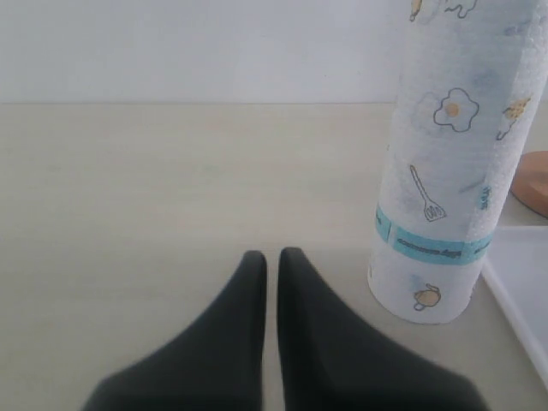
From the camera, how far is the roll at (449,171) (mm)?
It's 252 millimeters away.
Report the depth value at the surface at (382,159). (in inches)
I'd say 20.5 inches.
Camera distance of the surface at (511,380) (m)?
Roughly 0.277 meters from the viewpoint.
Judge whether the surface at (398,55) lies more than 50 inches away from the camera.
no
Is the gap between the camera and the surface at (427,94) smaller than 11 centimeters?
no
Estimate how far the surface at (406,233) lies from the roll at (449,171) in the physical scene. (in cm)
Looks like 5.5 centimeters.
